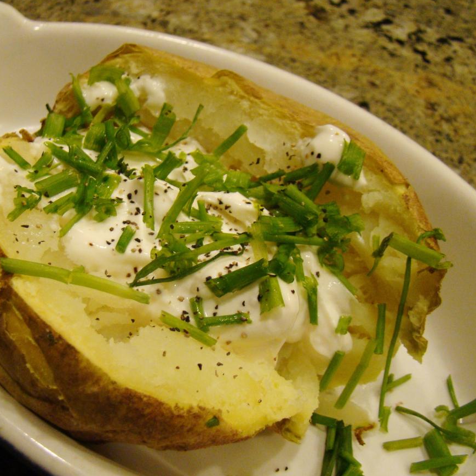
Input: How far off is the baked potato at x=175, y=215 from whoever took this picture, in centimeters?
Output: 16.2cm
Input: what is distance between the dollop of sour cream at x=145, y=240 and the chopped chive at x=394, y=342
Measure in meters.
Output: 0.062m
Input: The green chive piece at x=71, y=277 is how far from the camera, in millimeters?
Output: 148mm
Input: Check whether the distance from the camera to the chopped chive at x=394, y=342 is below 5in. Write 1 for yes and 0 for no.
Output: 0
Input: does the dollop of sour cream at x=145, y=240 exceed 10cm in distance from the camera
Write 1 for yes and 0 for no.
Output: 1
